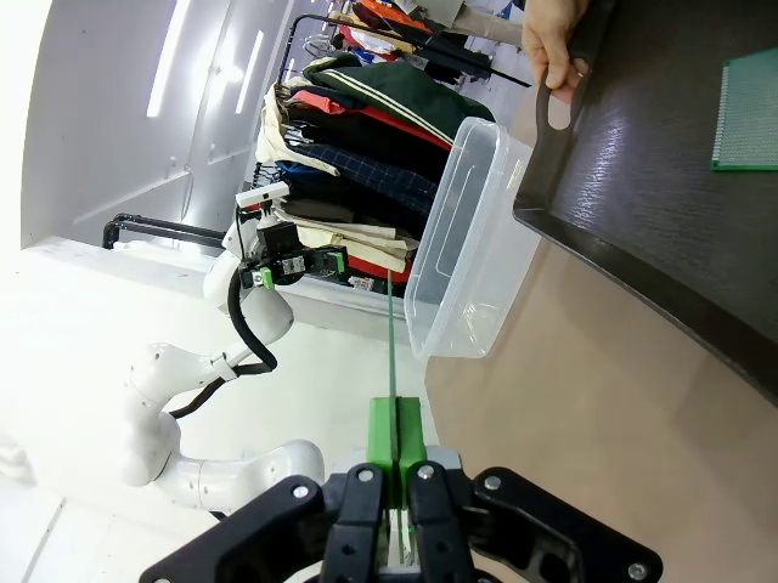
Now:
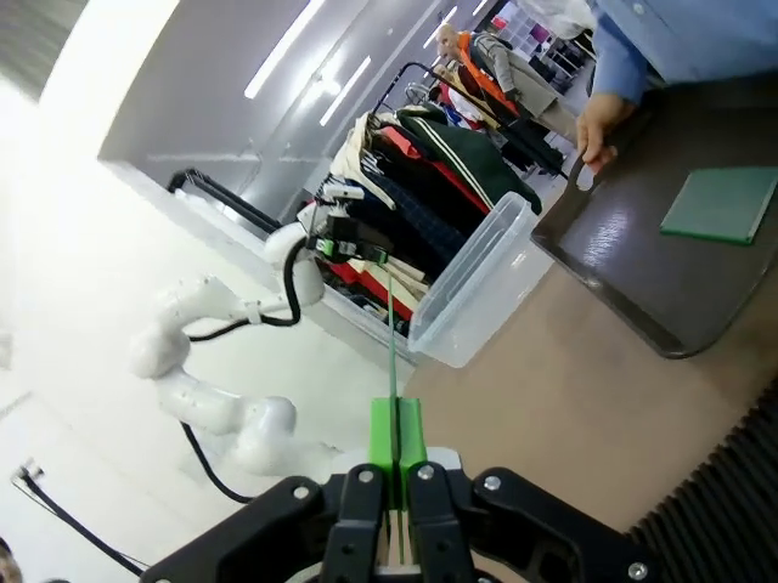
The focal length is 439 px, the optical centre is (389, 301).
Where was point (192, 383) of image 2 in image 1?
[195, 466]
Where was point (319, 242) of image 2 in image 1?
[254, 275]
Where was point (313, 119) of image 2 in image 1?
[227, 111]
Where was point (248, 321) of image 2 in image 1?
[222, 379]
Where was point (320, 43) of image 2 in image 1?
[204, 35]
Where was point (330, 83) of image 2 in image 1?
[230, 70]
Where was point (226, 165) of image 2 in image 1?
[158, 192]
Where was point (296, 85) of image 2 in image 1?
[196, 85]
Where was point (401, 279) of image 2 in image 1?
[374, 244]
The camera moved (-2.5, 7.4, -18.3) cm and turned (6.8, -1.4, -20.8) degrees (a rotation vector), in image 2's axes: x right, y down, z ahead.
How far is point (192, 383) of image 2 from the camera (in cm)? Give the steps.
In image 1: (195, 466)
Lens distortion: too large to triangulate
Depth ≈ 93.1 cm
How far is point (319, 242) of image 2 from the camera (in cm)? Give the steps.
In image 1: (254, 275)
Lens distortion: small
Without the rotation = (254, 275) rotated by (-6.8, 1.4, 20.8) degrees = (275, 282)
Parallax in x = 275 − 319 = -44 px
Pixels from centre = 275 − 389 = -114 px
Depth = (focal length × move right − pixels from centre × move ahead) / parallax = (439 × (-2.5) − (-114) × (-18.3)) / (-44) = (-1097.5 − 2086.2) / (-44) = -3183.7 / (-44) = 72.4 cm
